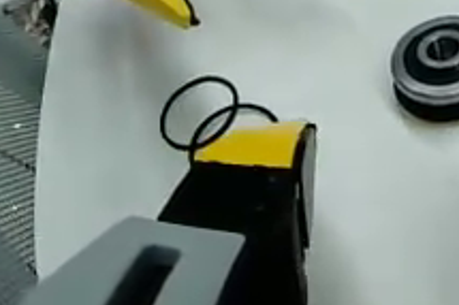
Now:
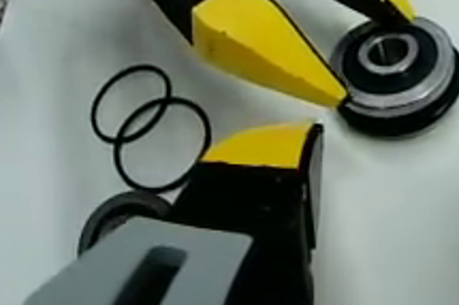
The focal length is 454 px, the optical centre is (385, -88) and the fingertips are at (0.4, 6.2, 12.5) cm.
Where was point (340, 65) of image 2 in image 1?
[401, 60]
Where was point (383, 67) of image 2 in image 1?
[438, 61]
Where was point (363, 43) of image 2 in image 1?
[422, 41]
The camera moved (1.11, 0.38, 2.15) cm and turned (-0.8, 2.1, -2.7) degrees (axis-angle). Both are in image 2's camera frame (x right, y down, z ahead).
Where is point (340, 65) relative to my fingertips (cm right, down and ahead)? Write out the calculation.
In image 1: (401, 60)
Lens distortion: too large to triangulate
Depth ≈ 14.1 cm
Right of the camera ≈ -1.5 cm
Down from the camera ≈ 5.0 cm
Offset = (right, down, depth) − fingertips = (-1.5, 5.0, 14.1) − (0.4, 6.2, 12.5) = (-1.9, -1.2, 1.6) cm
Between the fingers? no
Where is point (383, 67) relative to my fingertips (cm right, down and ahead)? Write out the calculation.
In image 1: (438, 61)
Lens distortion: too large to triangulate
Depth ≈ 13.5 cm
Right of the camera ≈ -0.1 cm
Down from the camera ≈ 4.8 cm
Offset = (right, down, depth) − fingertips = (-0.1, 4.8, 13.5) − (0.4, 6.2, 12.5) = (-0.5, -1.4, 1.0) cm
Between the fingers? maybe
